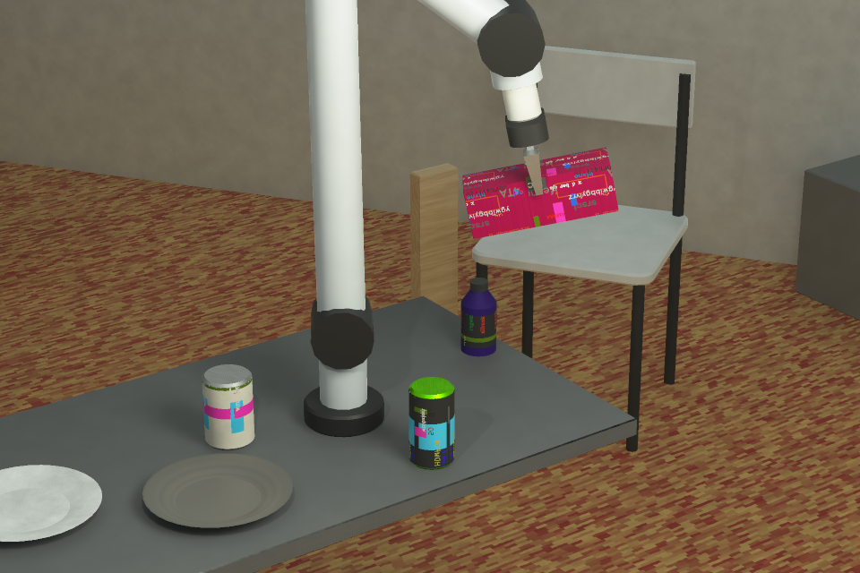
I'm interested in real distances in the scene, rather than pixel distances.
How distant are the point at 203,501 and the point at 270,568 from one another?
56.03 inches

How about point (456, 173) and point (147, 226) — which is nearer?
point (456, 173)

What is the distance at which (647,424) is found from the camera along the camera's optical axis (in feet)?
15.375

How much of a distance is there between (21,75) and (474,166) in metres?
1.572

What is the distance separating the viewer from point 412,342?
318.6 centimetres

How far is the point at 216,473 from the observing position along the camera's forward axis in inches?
108.97

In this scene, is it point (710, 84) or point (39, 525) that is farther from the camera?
point (710, 84)

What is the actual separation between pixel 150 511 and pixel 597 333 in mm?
2632

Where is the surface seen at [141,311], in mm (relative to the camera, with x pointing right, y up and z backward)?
(-800, -68, -5312)

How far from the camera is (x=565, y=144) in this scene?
5.701 m

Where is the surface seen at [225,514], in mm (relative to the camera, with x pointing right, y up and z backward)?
(-285, -317, -2667)

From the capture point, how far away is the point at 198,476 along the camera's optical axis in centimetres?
275.9

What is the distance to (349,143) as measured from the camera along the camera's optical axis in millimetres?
2726

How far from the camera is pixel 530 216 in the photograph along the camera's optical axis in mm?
2783

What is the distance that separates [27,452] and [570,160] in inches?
35.81

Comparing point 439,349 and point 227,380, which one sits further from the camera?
point 439,349

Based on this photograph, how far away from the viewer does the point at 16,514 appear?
8.757ft

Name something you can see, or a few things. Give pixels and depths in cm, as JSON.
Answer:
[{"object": "bottle", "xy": [478, 320], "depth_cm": 310.9}, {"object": "can", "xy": [227, 406], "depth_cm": 281.2}]
